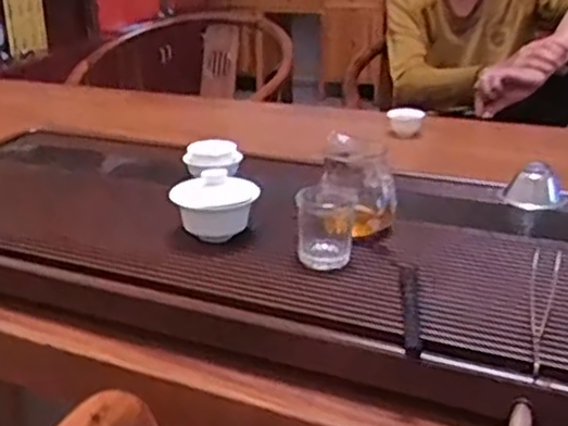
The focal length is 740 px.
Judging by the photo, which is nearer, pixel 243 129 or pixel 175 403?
pixel 175 403

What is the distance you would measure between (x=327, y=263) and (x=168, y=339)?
16.7cm

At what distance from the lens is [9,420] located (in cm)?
128.8

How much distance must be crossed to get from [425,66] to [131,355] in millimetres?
1280

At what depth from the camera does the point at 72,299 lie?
26.90 inches

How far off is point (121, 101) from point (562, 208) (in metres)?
0.909

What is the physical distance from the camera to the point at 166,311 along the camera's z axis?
0.643m

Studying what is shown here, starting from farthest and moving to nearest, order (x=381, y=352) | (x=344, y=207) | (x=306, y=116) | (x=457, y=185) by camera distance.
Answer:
(x=306, y=116)
(x=457, y=185)
(x=344, y=207)
(x=381, y=352)

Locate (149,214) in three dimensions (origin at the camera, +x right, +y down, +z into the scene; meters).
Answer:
(-0.169, 0.002, 0.917)

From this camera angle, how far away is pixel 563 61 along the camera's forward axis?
1.372 m

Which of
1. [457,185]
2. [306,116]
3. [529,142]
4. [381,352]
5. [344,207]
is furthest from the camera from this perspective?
[306,116]

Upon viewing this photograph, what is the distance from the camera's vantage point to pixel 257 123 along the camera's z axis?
1.368 metres

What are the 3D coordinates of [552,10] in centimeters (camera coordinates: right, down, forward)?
(54.9, -41.7, 162.7)

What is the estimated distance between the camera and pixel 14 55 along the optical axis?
2.678 metres

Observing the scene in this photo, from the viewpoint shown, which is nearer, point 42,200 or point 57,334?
point 57,334

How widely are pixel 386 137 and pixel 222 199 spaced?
0.574 m

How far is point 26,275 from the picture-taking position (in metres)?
0.701

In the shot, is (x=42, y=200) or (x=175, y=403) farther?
(x=42, y=200)

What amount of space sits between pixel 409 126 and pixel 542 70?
0.337 meters

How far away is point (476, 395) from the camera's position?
558 millimetres

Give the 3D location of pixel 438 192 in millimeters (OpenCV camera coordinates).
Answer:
(179, -23, 897)

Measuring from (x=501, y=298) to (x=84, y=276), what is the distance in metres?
0.380

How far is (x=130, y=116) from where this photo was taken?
4.584ft
